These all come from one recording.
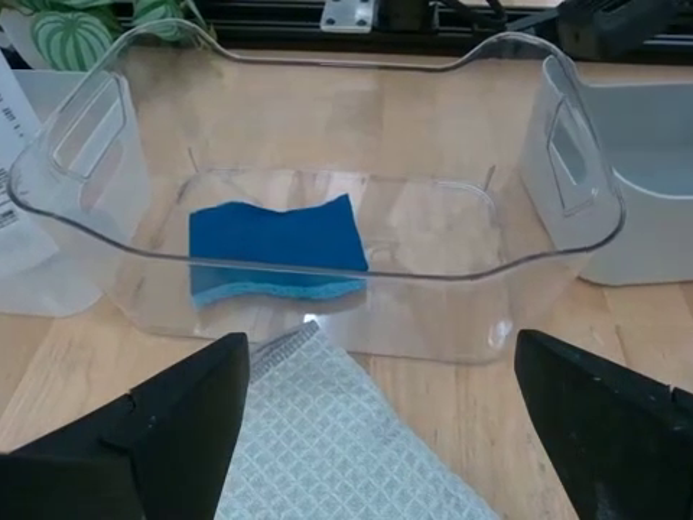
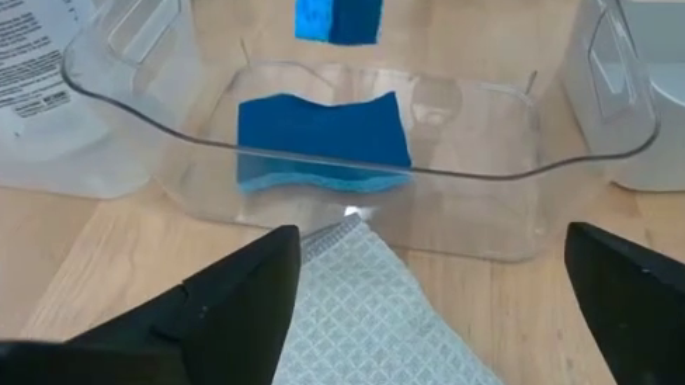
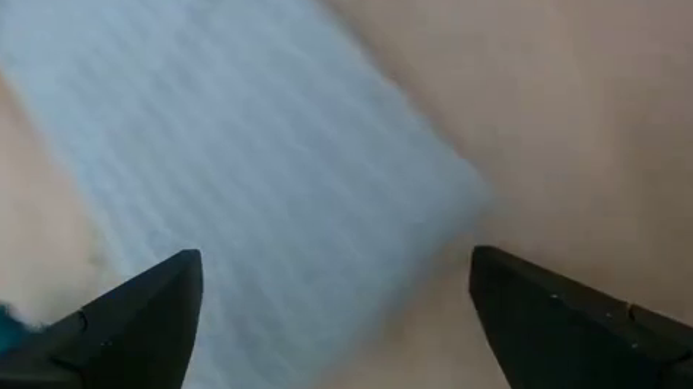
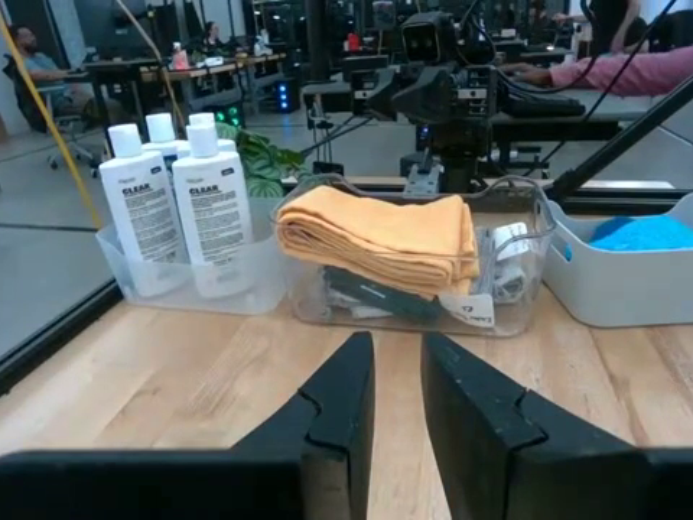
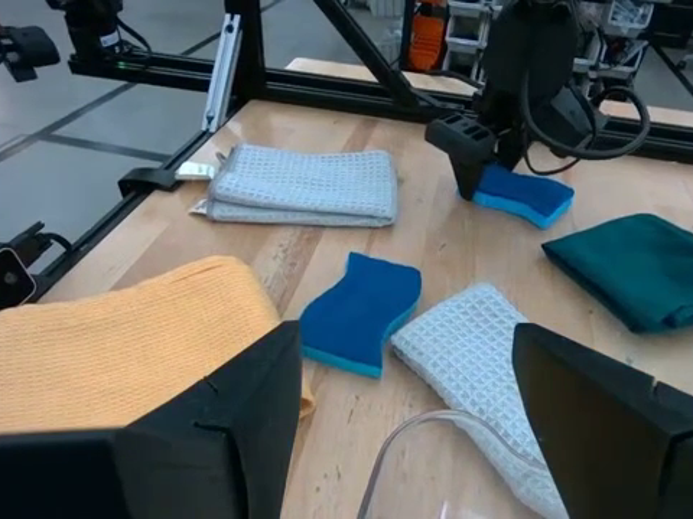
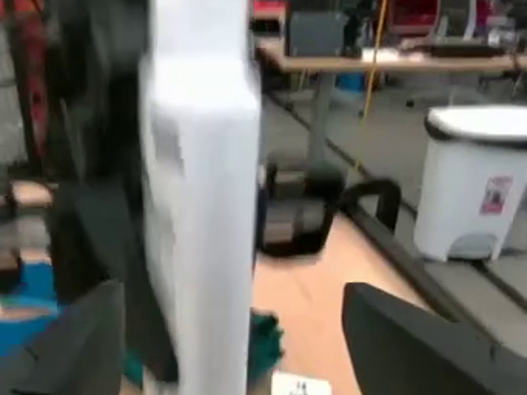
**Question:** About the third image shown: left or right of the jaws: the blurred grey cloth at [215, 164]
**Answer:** Left

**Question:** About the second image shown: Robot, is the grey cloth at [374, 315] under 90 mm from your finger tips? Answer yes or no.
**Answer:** No

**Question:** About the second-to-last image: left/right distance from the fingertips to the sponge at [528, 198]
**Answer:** Right by 145 mm

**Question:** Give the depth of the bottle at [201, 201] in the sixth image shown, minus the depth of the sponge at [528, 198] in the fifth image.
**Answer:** -335 mm

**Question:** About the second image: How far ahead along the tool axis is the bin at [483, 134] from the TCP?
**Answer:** 209 mm

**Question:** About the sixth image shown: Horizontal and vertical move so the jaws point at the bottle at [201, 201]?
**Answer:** Left by 9 mm, up by 15 mm

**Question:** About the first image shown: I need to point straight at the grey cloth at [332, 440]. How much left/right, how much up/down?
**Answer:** Left by 12 mm, down by 91 mm

